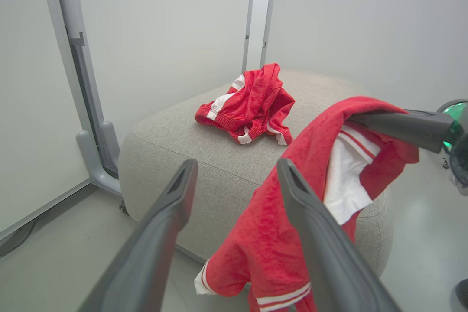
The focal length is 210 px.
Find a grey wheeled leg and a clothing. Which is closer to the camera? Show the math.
Grey wheeled leg: at (102, 179), depth ≈ 67.9 cm
Clothing: at (248, 112), depth ≈ 37.1 cm
Depths: 37.1 < 67.9
Closer: clothing
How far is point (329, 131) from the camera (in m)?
0.154
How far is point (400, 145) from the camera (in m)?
0.159
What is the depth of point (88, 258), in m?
0.531
